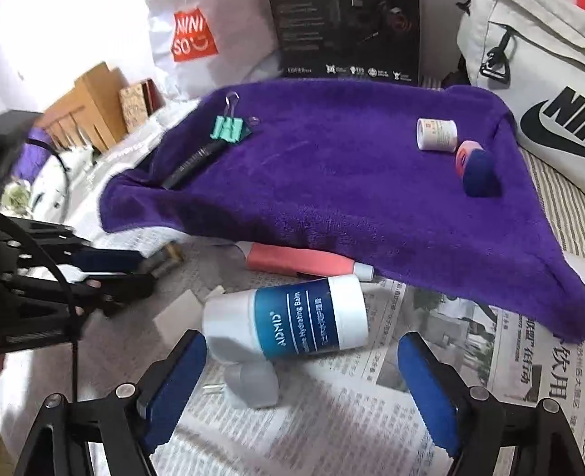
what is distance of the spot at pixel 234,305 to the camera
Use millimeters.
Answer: 125
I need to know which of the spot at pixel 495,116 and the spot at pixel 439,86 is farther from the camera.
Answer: spot at pixel 439,86
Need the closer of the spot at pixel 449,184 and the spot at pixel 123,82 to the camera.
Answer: spot at pixel 449,184
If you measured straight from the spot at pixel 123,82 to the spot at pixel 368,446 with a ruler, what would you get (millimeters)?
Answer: 1038
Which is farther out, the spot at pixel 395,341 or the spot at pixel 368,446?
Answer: spot at pixel 395,341
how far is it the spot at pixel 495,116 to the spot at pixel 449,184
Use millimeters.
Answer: 105
